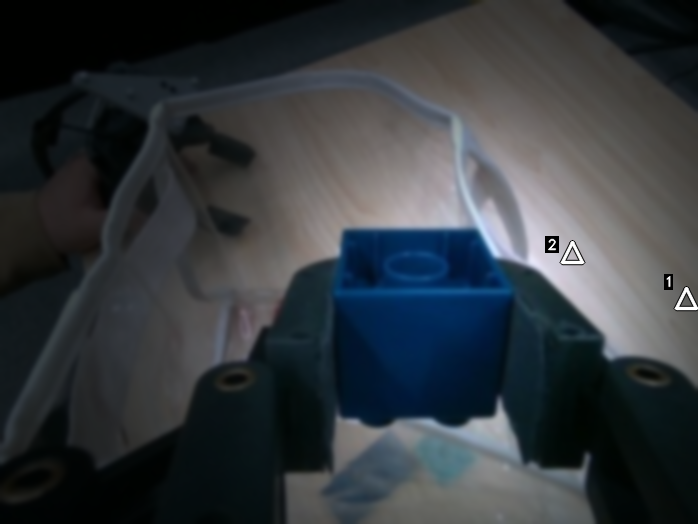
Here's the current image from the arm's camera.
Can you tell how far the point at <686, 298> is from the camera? 14.4 inches
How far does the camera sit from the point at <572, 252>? 15.5 inches
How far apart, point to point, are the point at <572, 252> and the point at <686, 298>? 3.7 inches
